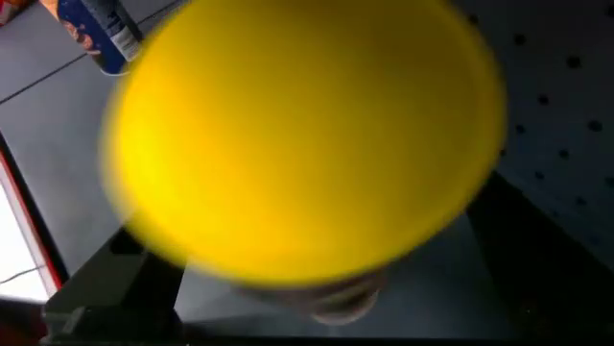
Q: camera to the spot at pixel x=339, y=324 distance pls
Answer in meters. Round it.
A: The depth is 0.21 meters.
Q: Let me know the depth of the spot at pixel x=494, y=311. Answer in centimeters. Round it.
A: 21 centimeters, roughly.
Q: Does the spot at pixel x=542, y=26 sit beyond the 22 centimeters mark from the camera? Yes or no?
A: no
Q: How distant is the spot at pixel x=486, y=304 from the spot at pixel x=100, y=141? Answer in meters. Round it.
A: approx 0.37 meters
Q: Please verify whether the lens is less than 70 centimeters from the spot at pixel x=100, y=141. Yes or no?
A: yes
